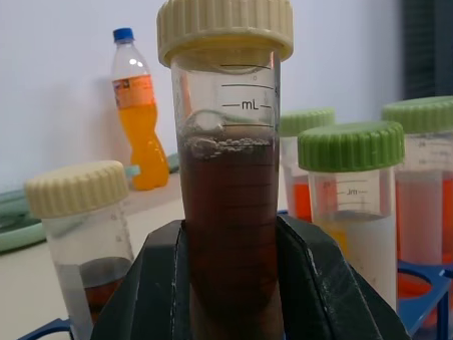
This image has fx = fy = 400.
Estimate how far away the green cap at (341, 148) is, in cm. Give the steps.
Actual size ≈ 3.3 cm
Opposite edges: (297, 151), (402, 144)
Apparent size = √((402 - 297)² + (151 - 144)²) = 105 px
Distance from the camera = focal length · actual size / apparent size = 400 · 3.3 / 105 = 12.6 cm
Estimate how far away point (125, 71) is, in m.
0.604
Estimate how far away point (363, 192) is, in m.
0.128
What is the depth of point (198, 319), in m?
0.096
